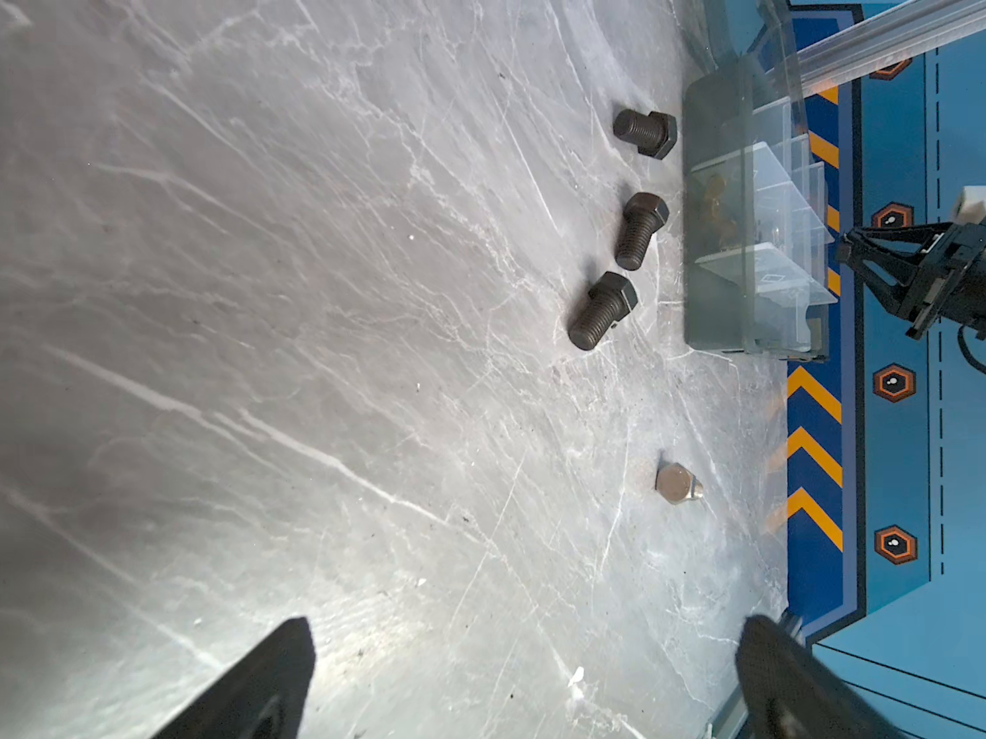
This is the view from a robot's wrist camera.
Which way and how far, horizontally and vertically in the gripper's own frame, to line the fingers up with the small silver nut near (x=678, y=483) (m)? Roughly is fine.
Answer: 0.11 m right; 0.11 m down
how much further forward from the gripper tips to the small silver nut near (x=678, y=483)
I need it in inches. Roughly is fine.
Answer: 7 in
